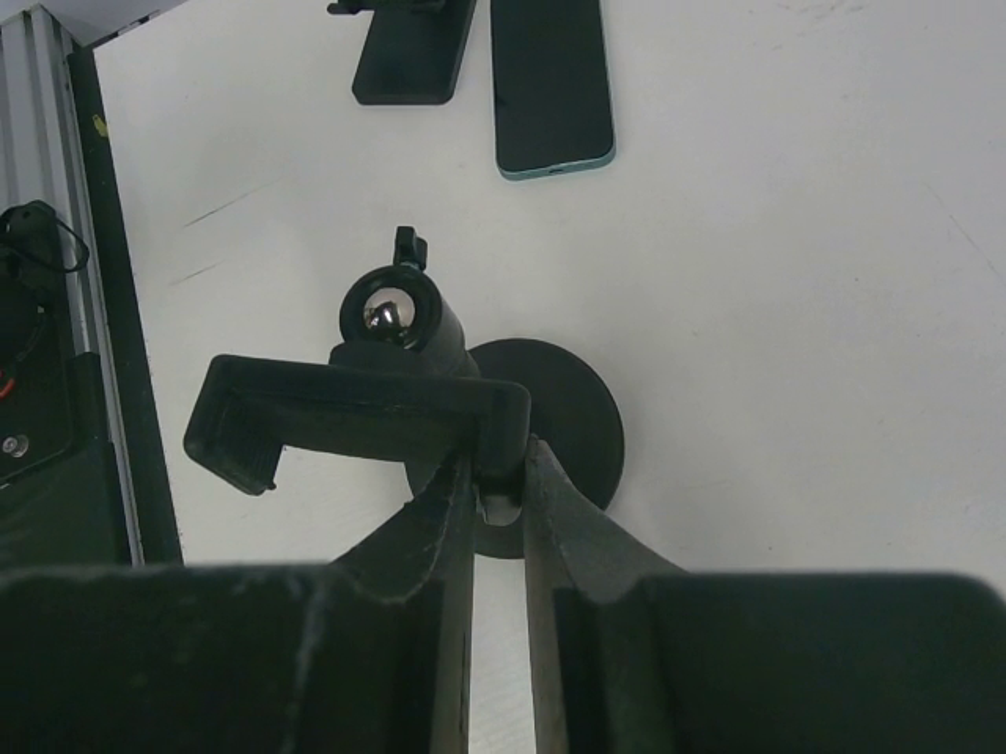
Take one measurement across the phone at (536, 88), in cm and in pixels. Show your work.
Physical size ≈ 6.9 cm
Edge pixels: (495, 90), (608, 85)
Apparent size = √((608 − 495)² + (90 − 85)²) = 113 px
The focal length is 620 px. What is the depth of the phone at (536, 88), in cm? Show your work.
Distance = focal length × physical size / apparent size = 620 × 6.9 / 113 = 37.9 cm
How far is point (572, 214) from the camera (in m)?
0.350
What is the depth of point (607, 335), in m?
0.324
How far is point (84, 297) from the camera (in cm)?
39.8
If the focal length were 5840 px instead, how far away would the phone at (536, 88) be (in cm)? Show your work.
Distance = focal length × physical size / apparent size = 5840 × 6.9 / 113 = 356.6 cm
